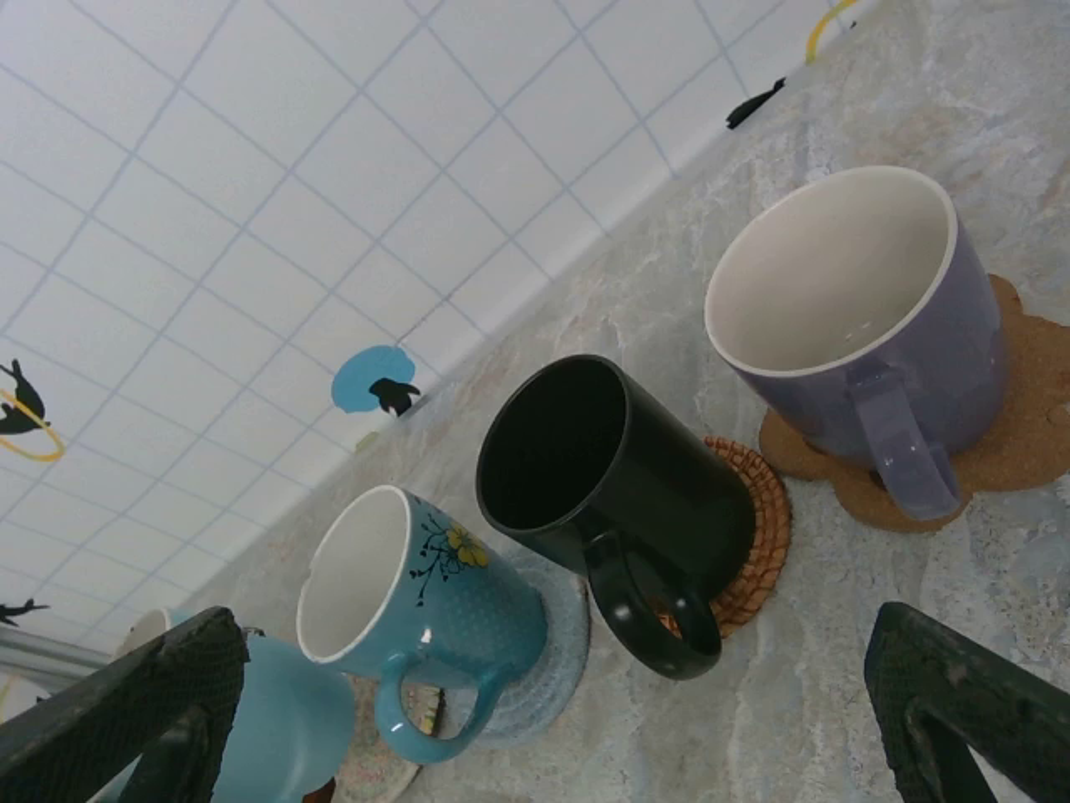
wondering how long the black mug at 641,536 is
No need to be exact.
Approximately 5 in

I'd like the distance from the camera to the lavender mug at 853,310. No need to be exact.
Approximately 11 in

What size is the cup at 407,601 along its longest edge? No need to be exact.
Approximately 4 in

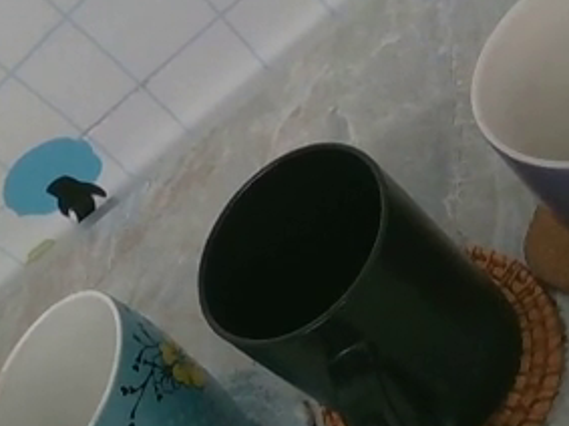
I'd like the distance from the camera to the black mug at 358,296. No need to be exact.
Approximately 9 in

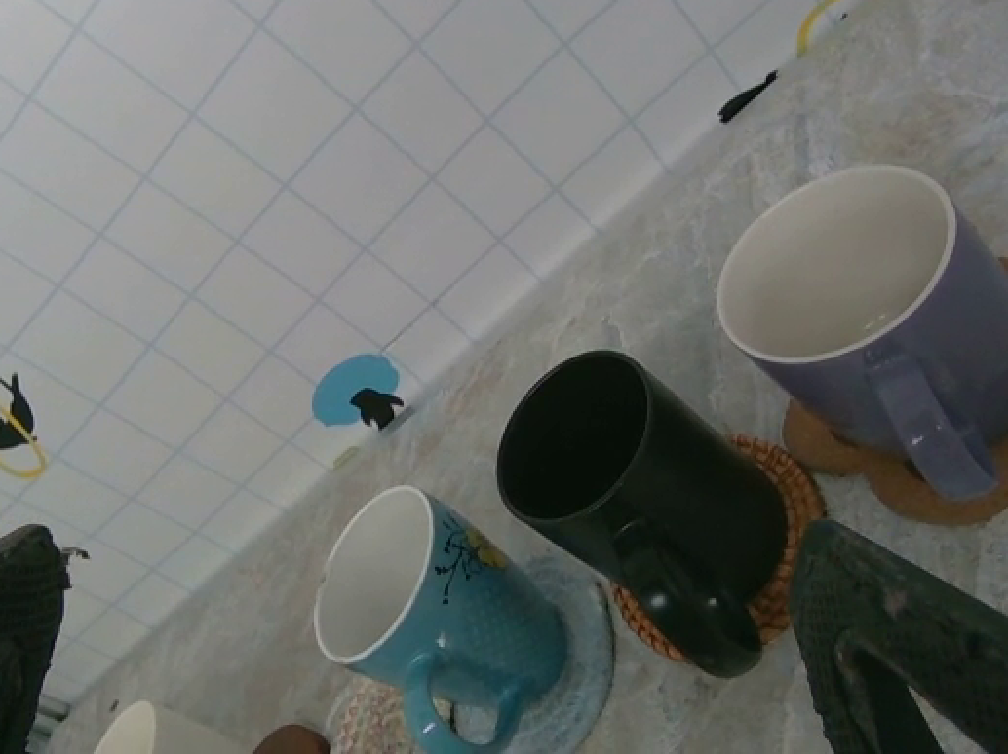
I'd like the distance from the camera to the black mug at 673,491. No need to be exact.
Approximately 11 in

